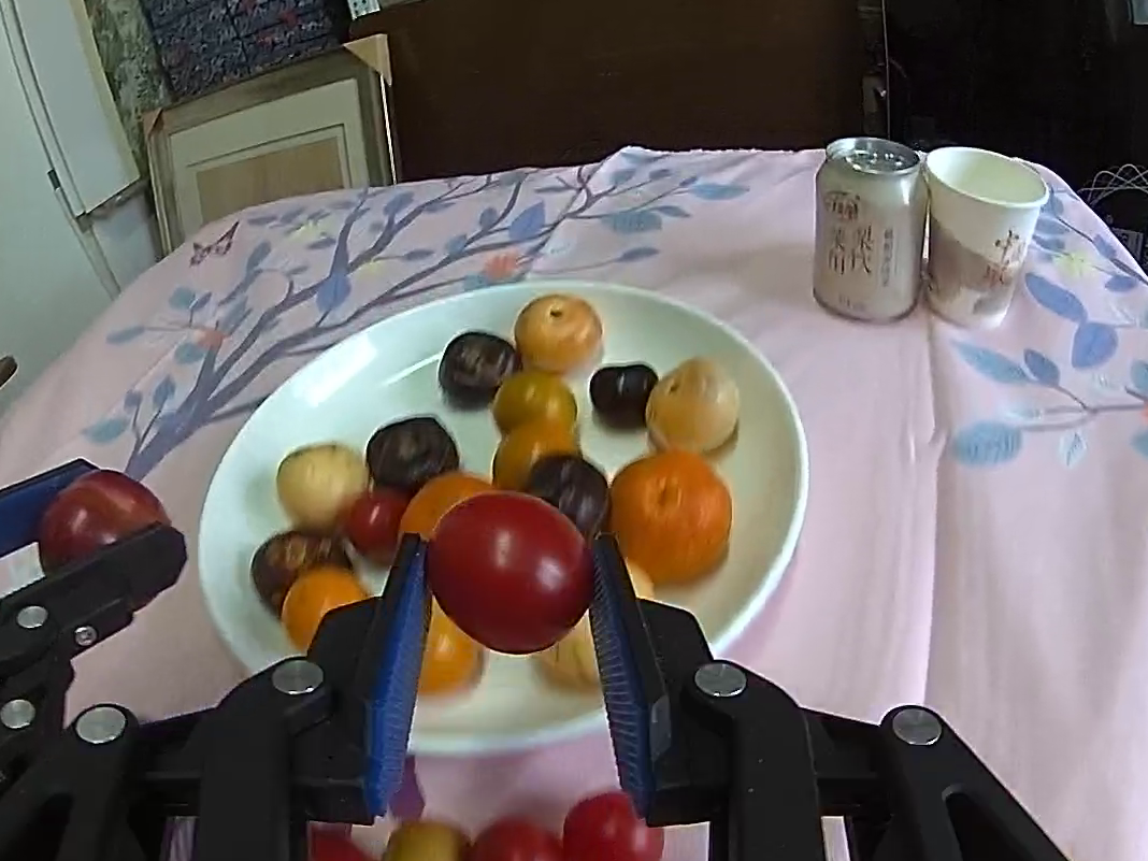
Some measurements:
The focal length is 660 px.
If this picture were projected onto a screen, which side would the paper cup be on for the audience in front: left or right?
[A] left
[B] right
Answer:
[B]
If a point cloud filter discards everything beyond a cutoff distance, which of the paper cup or the red tomato located at column 510, row 568 could survive while the other is cut?
[A] the paper cup
[B] the red tomato
Answer:
[B]
Should a planner that only sees the right half of the picture be able to grasp the paper cup?
[A] no
[B] yes
Answer:
[B]
To touch the paper cup, would the camera have to travel farther than the red tomato located at column 510, row 568 is from it?
[A] no
[B] yes
Answer:
[B]
